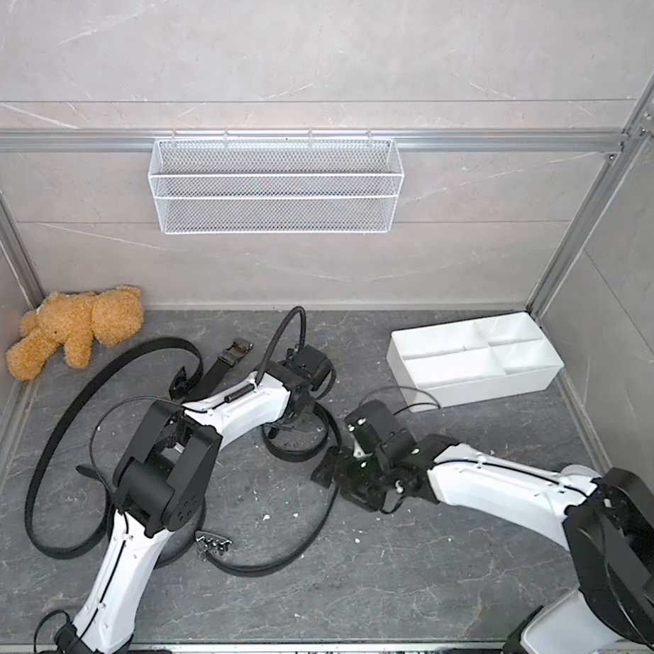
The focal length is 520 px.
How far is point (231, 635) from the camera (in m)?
0.79
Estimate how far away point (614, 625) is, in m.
0.47
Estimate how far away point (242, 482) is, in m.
0.95
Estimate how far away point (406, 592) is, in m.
0.83
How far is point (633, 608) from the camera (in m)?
0.45
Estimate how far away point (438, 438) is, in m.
0.68
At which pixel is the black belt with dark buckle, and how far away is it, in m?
(193, 384), 1.073 m
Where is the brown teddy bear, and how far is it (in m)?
(108, 316), 1.081 m
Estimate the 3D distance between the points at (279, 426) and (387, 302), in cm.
51.2
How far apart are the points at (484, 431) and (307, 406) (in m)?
0.37
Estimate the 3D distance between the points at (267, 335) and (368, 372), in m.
0.24
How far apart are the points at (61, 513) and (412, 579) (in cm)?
61.4
